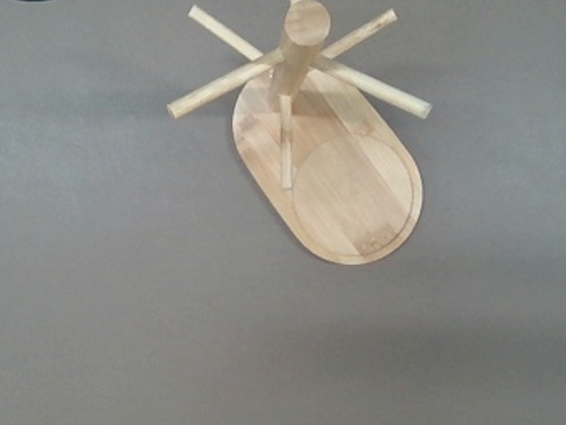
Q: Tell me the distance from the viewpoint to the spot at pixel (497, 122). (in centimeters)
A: 63.4
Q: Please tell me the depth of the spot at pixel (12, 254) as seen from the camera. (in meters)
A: 0.604
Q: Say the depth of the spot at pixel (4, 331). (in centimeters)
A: 60.5
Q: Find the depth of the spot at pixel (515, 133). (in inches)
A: 25.0
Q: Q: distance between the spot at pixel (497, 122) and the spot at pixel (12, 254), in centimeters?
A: 50.1
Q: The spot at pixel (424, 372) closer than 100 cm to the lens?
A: yep
